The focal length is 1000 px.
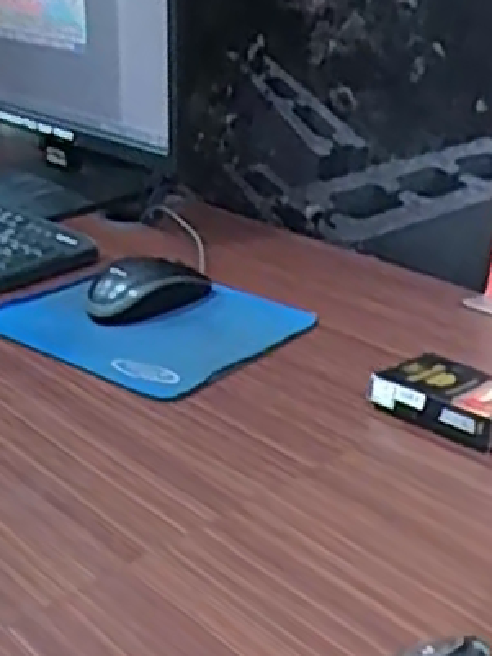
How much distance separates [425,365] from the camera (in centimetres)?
67.2

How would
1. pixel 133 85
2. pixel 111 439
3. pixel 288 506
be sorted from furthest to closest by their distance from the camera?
1. pixel 133 85
2. pixel 111 439
3. pixel 288 506

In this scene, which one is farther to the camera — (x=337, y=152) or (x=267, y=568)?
(x=337, y=152)

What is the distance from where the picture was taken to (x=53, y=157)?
1.137 m

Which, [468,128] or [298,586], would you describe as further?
[468,128]

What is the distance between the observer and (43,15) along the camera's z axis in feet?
3.307

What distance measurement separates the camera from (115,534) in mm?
532

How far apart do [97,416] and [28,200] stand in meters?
0.432

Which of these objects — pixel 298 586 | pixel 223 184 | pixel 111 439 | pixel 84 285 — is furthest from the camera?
pixel 223 184

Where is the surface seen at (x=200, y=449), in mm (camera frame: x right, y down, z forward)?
(-28, 75, 612)

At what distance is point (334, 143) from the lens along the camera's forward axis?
3.147ft

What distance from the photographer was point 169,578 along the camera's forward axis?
0.502 meters

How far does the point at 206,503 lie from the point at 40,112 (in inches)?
25.70

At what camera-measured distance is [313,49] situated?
94.7 centimetres

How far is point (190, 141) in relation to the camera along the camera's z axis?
1.098 meters

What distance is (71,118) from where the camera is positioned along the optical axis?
41.47 inches

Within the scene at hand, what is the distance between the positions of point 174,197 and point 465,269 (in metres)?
0.354

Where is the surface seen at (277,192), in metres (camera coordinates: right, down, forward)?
(0.030, -0.135, 1.037)

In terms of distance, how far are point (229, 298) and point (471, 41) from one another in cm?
27.2

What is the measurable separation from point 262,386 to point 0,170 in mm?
542

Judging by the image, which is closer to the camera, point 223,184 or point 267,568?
point 267,568

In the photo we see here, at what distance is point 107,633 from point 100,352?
29.9 centimetres

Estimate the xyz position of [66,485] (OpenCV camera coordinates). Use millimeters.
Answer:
(-106, 92, 576)
